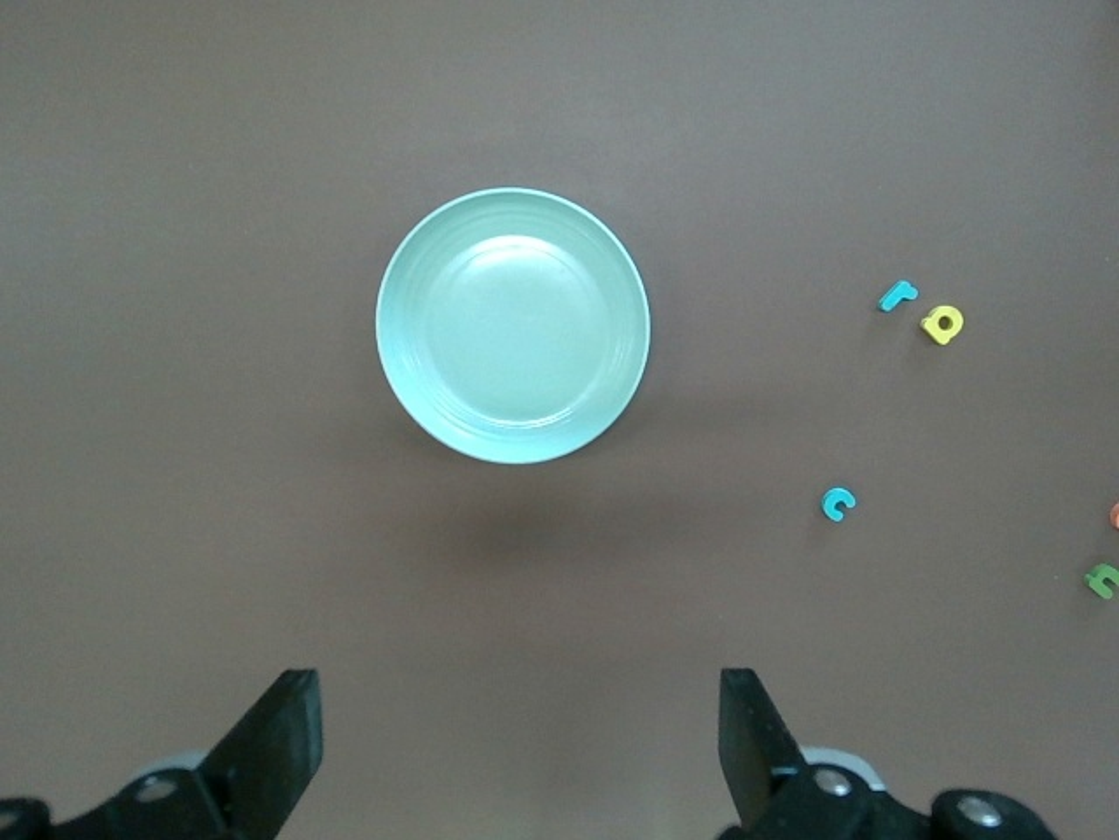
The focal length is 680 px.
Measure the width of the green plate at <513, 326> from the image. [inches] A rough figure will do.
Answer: 8 in.
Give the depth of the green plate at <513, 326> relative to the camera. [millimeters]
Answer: 507 mm.
